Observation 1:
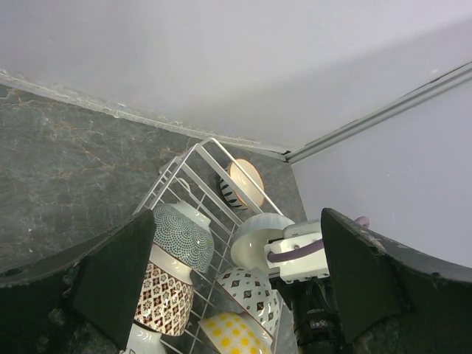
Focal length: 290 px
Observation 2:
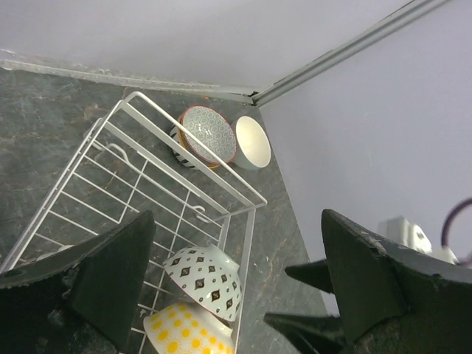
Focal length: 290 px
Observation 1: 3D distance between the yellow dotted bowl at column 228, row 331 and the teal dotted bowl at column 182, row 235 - 13.4 centimeters.
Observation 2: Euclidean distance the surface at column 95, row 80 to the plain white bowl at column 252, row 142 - 33.5 centimeters.
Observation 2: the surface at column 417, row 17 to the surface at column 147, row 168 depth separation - 14.7 centimeters.
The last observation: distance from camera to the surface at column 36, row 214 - 32.6 centimeters.
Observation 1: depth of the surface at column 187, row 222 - 34.0 centimeters.
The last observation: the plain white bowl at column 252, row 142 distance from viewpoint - 65.0 centimeters.
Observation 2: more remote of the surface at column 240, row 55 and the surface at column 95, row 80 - The surface at column 240, row 55.
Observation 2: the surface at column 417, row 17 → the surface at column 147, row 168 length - 64.7 centimeters.
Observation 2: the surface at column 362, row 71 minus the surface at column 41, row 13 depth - 39.1 centimeters.
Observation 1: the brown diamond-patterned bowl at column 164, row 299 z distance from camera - 27.7 centimeters.
